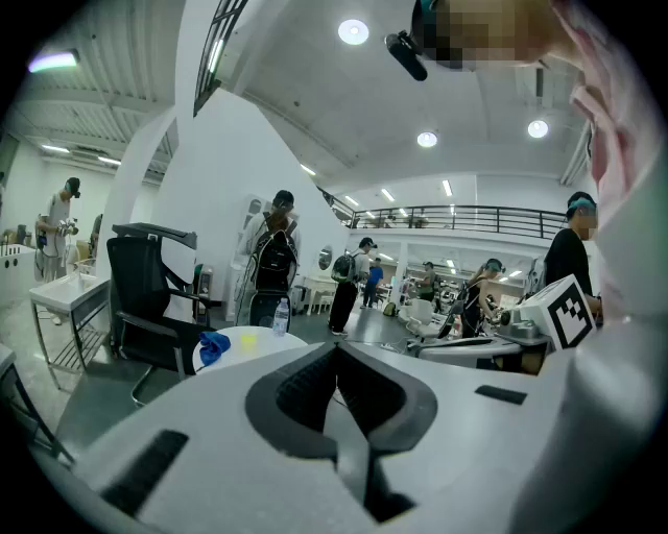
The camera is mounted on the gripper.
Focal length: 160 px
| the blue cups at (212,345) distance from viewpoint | 453 mm. |
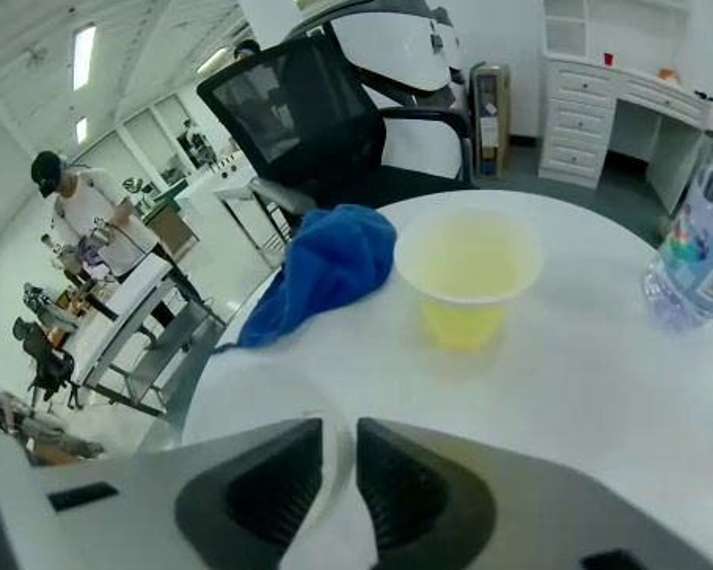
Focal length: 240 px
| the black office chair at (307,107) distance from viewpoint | 640 mm. |
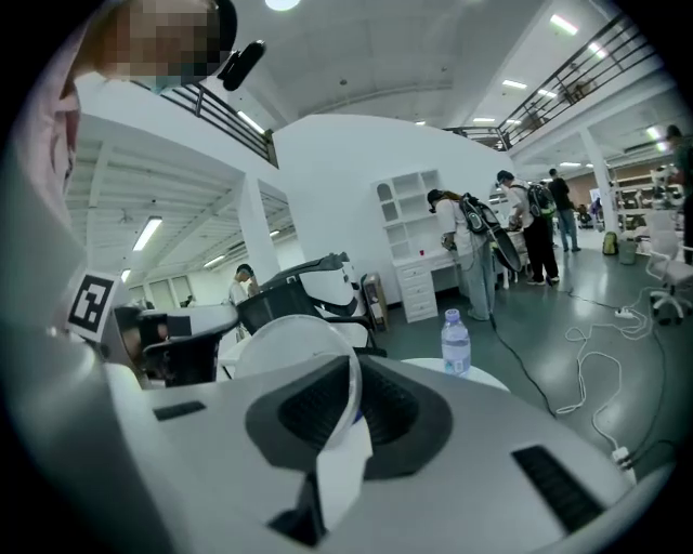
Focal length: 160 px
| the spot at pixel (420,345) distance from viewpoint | 1461 mm. |
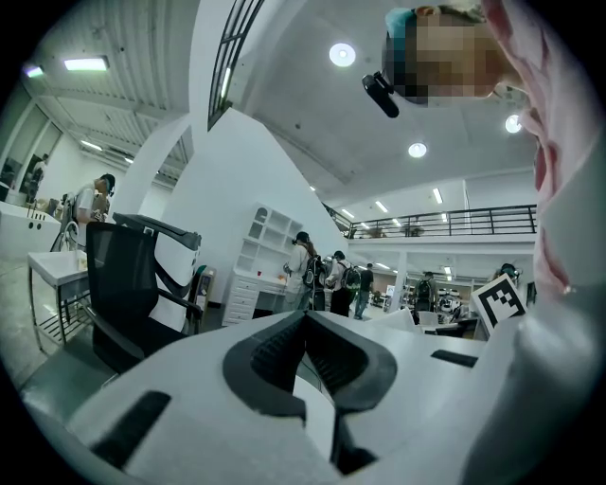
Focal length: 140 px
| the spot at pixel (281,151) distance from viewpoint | 2670 mm. |
